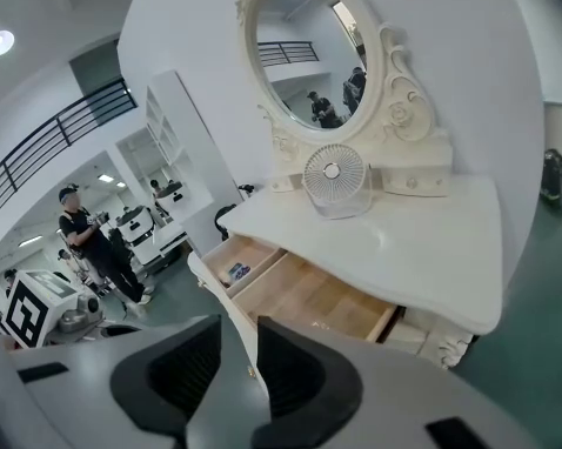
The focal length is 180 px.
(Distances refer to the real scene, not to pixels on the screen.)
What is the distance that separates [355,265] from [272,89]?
2.520ft

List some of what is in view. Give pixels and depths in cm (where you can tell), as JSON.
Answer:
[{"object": "person", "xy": [93, 242]}, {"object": "drawer", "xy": [321, 294], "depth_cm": 44.9}]

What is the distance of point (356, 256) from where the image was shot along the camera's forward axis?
0.34m

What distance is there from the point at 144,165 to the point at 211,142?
289.7 cm

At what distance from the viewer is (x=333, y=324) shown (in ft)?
1.20

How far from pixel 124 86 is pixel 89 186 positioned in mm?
2332

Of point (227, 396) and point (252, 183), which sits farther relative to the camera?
point (252, 183)

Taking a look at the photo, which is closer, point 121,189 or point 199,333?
point 199,333

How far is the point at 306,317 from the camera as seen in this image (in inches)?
15.88

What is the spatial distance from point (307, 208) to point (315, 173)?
174 millimetres

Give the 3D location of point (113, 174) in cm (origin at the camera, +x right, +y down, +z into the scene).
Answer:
(-347.9, -114.3, 268.9)

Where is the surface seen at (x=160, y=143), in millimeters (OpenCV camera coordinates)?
(-1361, -976, 1681)

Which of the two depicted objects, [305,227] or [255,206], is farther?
[255,206]

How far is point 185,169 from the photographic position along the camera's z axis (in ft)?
5.23

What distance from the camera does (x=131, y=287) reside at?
1.70 metres

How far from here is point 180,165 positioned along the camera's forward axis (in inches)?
62.26

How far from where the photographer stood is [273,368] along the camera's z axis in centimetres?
8.3

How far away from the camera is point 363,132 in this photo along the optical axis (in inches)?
20.82
